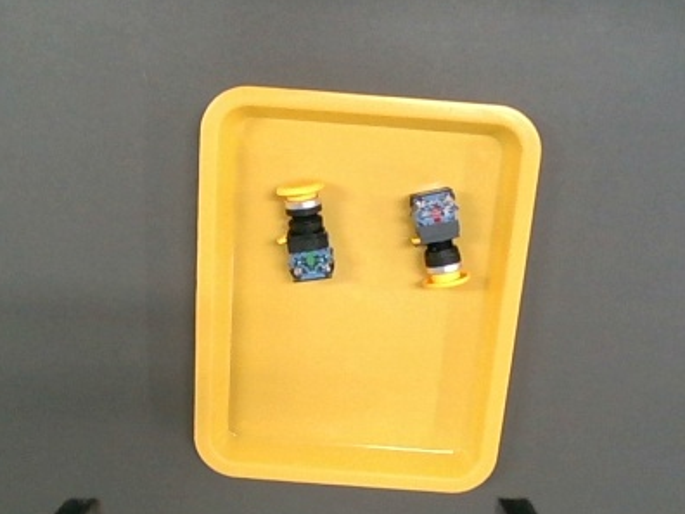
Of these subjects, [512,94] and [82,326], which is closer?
[512,94]

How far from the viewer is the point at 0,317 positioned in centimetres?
58.6

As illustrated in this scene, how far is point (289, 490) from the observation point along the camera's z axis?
61.8 cm

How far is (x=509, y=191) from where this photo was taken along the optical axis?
54.5cm

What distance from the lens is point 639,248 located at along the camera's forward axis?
56.7cm

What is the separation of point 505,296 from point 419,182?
11.8 centimetres

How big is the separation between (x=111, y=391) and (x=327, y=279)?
0.735ft

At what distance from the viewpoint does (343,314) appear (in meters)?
0.582

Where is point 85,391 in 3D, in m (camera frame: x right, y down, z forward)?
(-0.234, 0.123, 0.600)

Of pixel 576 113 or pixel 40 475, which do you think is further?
pixel 40 475

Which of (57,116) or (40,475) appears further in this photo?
(40,475)

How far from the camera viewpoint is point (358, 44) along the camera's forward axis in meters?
0.537

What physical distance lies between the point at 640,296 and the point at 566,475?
0.584 feet

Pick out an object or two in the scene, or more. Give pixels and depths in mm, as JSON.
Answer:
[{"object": "yellow tray", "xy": [360, 405], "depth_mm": 600}]

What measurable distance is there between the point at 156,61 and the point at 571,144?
342mm

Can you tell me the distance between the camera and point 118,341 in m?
0.590

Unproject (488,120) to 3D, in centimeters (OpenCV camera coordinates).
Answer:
(11.3, -10.5, 52.3)

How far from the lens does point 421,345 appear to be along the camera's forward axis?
58.7 cm
